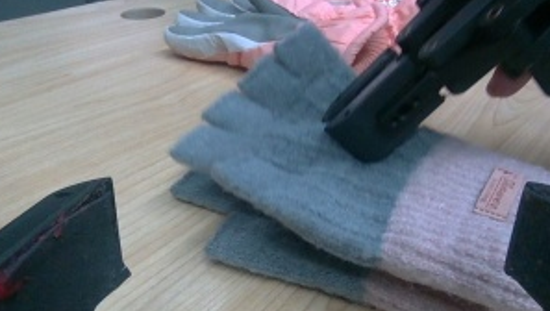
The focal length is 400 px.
Q: The spot at pixel column 41, row 100 is less than 200 millimetres from camera, true? (yes/no)
A: No.
Q: How far does the camera sit from the spot at pixel column 382, row 284? No need to be exact. Write numbers in words.
A: One hundred forty-five millimetres.
Q: Between the spot at pixel column 295, row 306 and the spot at pixel column 30, row 274, how far is it? No need to be exact. Write numbers in words.
A: One hundred four millimetres.
Q: I want to know how far the spot at pixel column 30, row 274 is from the camera. No need to be exact. Write numbers in words.
A: Sixty-two millimetres.
Q: Find which of the spot at pixel column 36, row 106 and the spot at pixel column 426, row 134 lies farther from the camera.
A: The spot at pixel column 36, row 106.
Q: As seen in the photo, which lies farther from the camera: the spot at pixel column 373, row 45 or the spot at pixel column 295, row 306?
A: The spot at pixel column 373, row 45.
